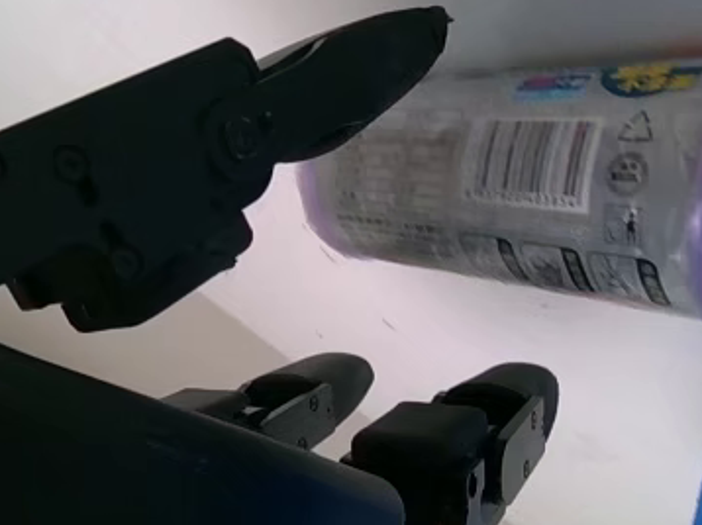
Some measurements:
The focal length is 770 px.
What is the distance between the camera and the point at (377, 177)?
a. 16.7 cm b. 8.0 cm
a
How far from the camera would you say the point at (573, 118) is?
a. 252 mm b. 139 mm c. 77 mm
b
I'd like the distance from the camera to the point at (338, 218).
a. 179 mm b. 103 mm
a
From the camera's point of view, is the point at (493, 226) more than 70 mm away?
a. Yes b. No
a
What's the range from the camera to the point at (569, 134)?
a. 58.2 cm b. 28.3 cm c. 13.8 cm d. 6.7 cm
c
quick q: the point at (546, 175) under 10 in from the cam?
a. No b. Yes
b
